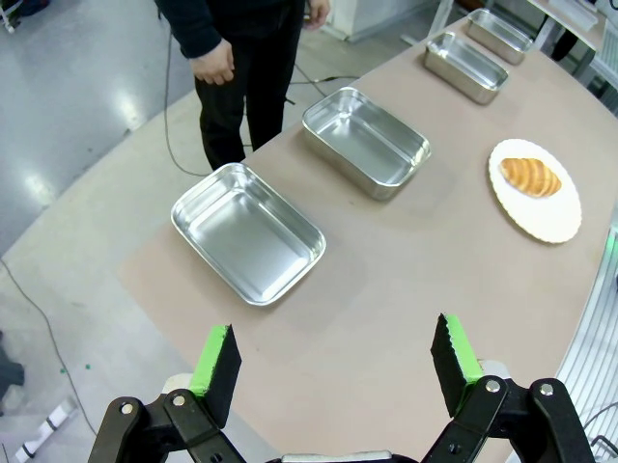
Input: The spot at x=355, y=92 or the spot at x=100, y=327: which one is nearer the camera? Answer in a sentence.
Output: Checking the spot at x=355, y=92 against the spot at x=100, y=327, the one with less depth is the spot at x=355, y=92.
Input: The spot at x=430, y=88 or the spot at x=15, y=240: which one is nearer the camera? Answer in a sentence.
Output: Checking the spot at x=430, y=88 against the spot at x=15, y=240, the one with less depth is the spot at x=430, y=88.
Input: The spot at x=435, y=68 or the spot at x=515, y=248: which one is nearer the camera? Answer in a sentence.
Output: Checking the spot at x=435, y=68 against the spot at x=515, y=248, the one with less depth is the spot at x=515, y=248.
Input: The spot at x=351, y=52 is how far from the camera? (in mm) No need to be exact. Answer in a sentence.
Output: Relative to the camera, the spot at x=351, y=52 sits at a depth of 1976 mm.
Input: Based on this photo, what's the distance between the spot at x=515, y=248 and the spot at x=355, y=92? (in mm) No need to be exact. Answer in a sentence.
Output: distance from the spot at x=515, y=248 to the spot at x=355, y=92 is roughly 369 mm
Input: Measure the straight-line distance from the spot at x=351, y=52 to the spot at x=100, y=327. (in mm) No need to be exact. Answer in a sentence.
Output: Measured point to point, the spot at x=351, y=52 and the spot at x=100, y=327 are 2042 mm apart.
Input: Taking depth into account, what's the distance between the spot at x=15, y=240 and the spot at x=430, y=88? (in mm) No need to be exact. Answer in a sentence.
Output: The real-world distance between the spot at x=15, y=240 and the spot at x=430, y=88 is approximately 1937 mm.
